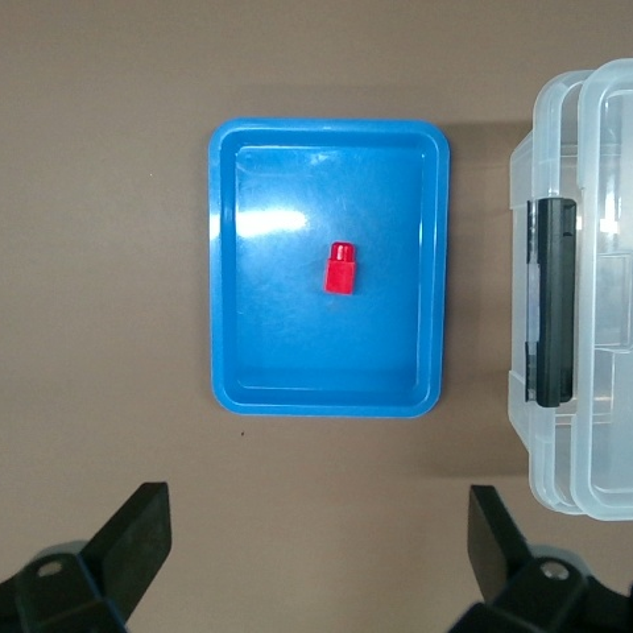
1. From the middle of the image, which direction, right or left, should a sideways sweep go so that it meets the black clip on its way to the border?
right
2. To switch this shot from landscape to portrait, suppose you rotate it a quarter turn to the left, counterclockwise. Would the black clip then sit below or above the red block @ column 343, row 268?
above
